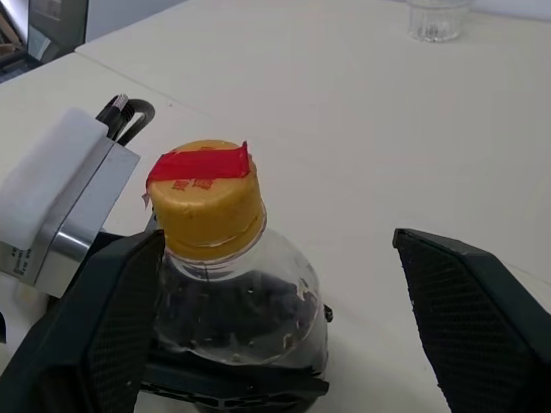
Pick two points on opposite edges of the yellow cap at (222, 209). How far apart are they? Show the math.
Actual span ≈ 2.8 cm
Edge pixels: (160, 226), (261, 200)
Span in pixels = √((261 - 160)² + (226 - 200)²) = 104 px
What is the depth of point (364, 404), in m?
0.211
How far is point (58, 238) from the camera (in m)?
0.109
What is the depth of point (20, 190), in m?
0.105
